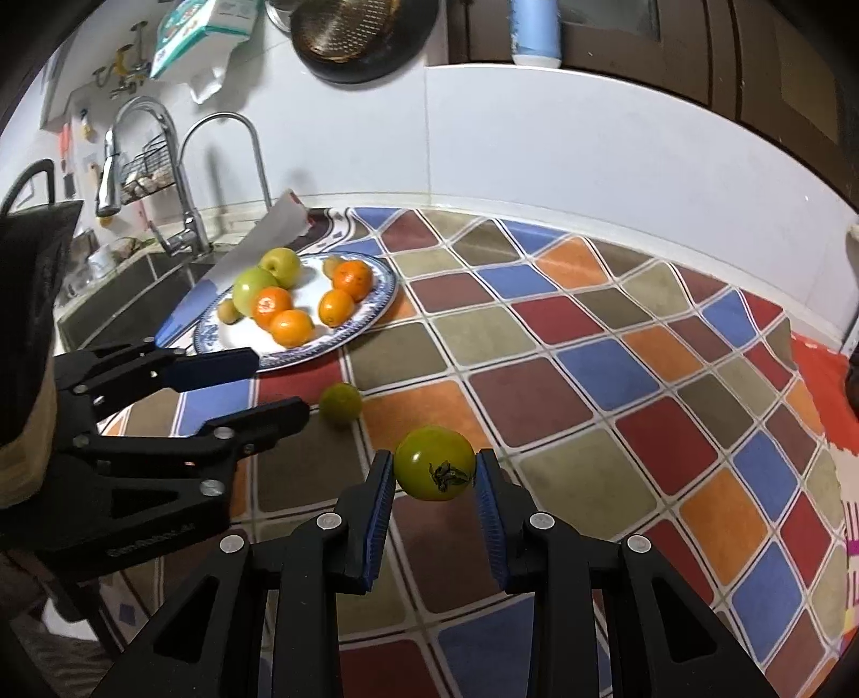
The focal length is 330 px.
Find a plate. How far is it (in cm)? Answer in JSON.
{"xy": [213, 335], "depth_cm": 27.4}
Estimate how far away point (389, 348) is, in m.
0.261
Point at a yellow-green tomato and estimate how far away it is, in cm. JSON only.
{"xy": [434, 461], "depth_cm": 10.6}
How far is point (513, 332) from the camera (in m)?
0.272
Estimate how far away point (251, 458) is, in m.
0.187
